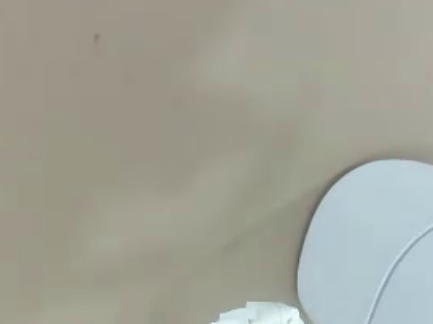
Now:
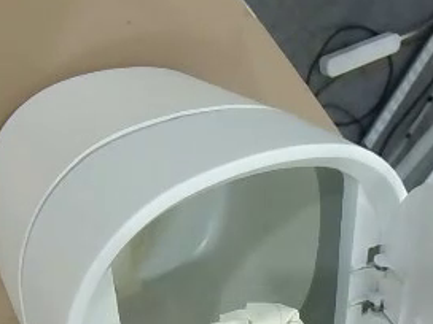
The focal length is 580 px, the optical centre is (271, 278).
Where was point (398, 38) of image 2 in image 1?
out of view
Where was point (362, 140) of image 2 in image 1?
out of view
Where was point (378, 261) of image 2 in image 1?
out of view
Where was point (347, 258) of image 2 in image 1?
out of view
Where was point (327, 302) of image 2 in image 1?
out of view
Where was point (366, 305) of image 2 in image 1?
out of view
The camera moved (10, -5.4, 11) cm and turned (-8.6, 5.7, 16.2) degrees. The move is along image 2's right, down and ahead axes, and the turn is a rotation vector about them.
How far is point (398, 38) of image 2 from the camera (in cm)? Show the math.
Match in image 1: out of view, so can't triangulate
Estimated depth ≈ 147.3 cm
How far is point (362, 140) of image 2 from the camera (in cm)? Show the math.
Match in image 1: out of view, so can't triangulate
Estimated depth ≈ 163.3 cm
